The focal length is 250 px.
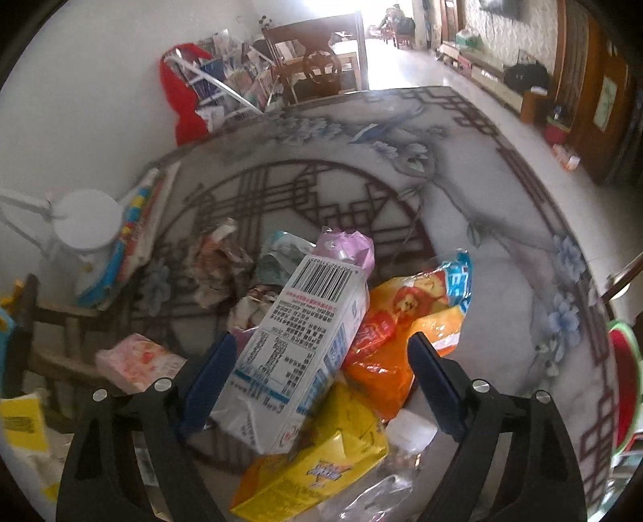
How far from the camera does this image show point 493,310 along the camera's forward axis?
0.653 ft

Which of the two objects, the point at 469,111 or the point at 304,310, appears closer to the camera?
the point at 304,310

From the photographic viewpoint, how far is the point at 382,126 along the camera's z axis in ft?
1.22

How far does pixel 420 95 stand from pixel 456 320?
0.52 metres

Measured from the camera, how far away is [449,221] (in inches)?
10.07

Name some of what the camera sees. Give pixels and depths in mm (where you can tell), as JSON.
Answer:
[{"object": "round white desk lamp", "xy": [86, 218]}, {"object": "black barcode", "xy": [325, 279], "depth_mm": 136}, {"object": "yellow plastic packet", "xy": [322, 470]}, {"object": "pink wrapper", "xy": [349, 245]}, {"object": "orange plastic snack bag", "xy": [402, 345]}]

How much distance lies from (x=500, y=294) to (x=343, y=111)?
0.43 m

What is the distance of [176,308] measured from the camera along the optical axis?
0.933 ft

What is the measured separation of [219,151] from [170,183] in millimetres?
125

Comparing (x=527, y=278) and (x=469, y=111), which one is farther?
(x=469, y=111)

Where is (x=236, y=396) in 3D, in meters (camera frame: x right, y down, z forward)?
(-0.041, 0.061, 0.104)

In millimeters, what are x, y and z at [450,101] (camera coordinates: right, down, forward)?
(279, -367, 388)

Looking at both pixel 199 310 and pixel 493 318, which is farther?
pixel 199 310

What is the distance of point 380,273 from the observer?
0.25 metres

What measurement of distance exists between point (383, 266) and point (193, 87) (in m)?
1.03

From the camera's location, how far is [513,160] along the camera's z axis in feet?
0.92

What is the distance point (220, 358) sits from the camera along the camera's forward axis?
0.315 feet

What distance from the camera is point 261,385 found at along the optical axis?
0.353ft
